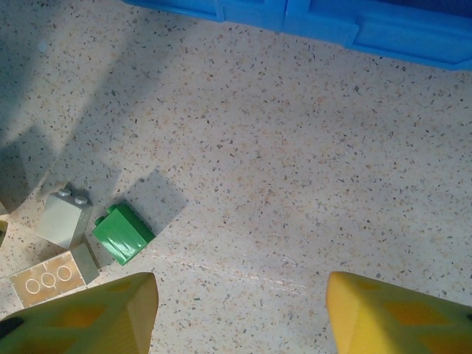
Compared with the green brick @ (123, 233), the jaws are further to the right in the image.
From the jaws, the flat cream brick @ (55, 276) is off to the left as seen in the photo.
Along the image's vertical axis, the flat cream brick @ (55, 276) is displaced from the upright cream brick @ (65, 217) in this direction: down.
Going from the green brick @ (123, 233) to the upright cream brick @ (65, 217) in camera left/right, up/down and forward/back terms: 5.0 cm left, 1.2 cm up and 0.4 cm forward.
